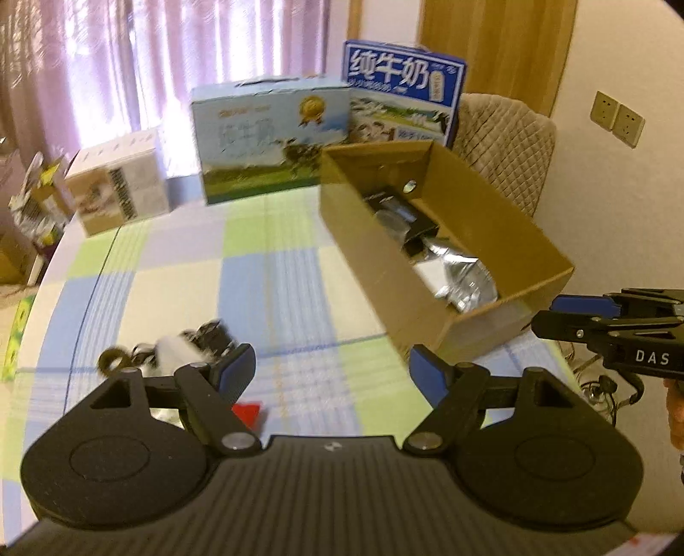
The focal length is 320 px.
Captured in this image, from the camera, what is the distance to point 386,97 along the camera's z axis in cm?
52.9

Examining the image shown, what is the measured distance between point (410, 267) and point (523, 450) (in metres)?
0.250

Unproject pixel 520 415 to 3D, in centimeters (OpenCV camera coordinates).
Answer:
(4.5, 3.5, 6.2)

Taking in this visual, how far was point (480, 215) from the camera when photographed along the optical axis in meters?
0.457

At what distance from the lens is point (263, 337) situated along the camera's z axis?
1.242 feet

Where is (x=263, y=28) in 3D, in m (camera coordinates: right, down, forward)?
(-0.296, -1.032, 1.034)

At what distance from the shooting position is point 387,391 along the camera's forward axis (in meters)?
0.338

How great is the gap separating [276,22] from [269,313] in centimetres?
127.7

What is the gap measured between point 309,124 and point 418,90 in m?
0.211

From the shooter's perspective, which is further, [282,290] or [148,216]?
[148,216]

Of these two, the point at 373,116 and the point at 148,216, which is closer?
the point at 148,216

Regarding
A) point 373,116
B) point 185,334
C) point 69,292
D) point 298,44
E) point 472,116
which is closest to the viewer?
point 185,334

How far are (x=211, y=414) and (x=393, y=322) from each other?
313 mm

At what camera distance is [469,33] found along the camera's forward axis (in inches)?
20.46

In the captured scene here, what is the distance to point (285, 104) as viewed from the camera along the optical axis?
471 millimetres

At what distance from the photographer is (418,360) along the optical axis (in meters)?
0.128

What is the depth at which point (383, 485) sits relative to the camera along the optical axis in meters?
0.048

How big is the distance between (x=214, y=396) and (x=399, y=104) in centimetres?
59.4

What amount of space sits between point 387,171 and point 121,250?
480 mm

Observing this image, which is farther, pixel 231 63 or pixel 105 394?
pixel 231 63

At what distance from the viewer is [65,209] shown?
2.561 feet

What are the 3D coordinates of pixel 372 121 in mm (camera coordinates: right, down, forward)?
(77, -296, 573)

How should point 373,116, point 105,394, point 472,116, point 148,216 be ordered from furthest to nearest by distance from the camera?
1. point 472,116
2. point 373,116
3. point 148,216
4. point 105,394
